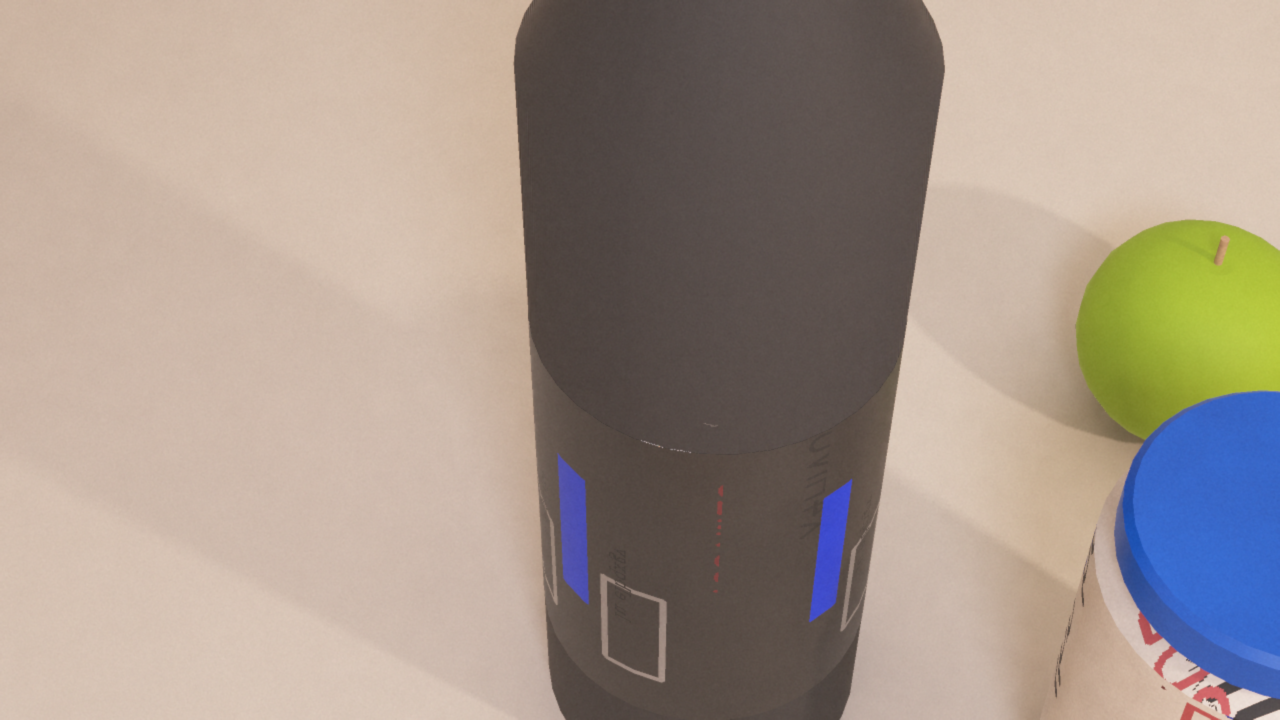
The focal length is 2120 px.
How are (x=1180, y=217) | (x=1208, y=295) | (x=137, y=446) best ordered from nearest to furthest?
(x=1208, y=295)
(x=137, y=446)
(x=1180, y=217)

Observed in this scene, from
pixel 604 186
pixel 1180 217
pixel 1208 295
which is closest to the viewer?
pixel 604 186

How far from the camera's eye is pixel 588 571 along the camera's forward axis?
52.1cm

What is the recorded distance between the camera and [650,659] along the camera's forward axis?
1.753 ft

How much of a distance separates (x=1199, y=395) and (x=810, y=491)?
183 millimetres

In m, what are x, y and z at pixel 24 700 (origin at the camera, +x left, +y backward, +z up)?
(0.175, -0.602, -0.097)

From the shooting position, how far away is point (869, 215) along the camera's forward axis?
420mm

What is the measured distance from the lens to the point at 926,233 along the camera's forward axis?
71.8 cm

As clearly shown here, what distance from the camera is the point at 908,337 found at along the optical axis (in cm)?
68.9

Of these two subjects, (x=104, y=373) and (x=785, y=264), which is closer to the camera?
(x=785, y=264)

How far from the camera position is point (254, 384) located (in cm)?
67.6

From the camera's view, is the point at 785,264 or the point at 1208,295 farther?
the point at 1208,295

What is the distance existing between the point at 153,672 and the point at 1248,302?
33.4 cm

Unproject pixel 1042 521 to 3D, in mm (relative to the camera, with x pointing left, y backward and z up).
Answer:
(-122, -642, -49)

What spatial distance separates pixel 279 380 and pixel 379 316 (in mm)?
40

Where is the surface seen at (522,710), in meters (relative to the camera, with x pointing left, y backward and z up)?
(0.033, -0.600, -0.099)

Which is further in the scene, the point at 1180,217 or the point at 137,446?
the point at 1180,217

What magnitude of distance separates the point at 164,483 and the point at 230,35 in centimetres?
20.5

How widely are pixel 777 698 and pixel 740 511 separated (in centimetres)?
8.9

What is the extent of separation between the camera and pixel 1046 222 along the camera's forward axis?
72.2 cm

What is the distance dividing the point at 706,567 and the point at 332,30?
357 mm

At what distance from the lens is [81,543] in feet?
2.09

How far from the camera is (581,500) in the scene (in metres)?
0.50
